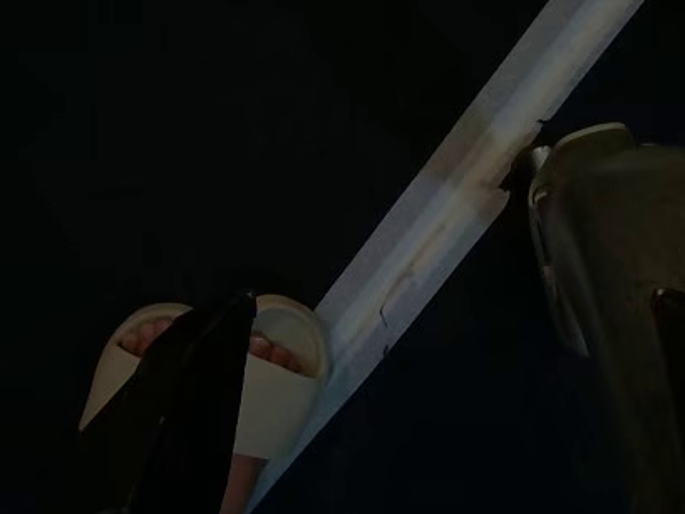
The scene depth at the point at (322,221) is 548 millimeters.
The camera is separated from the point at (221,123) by 540 millimeters.
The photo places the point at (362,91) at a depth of 530 millimeters.
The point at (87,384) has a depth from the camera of 576 millimeters.
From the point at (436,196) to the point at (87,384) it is 316 millimeters.
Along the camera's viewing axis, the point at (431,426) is 570 millimeters out.
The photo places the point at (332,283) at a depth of 554 millimeters.
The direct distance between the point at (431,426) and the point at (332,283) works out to 145 millimeters.
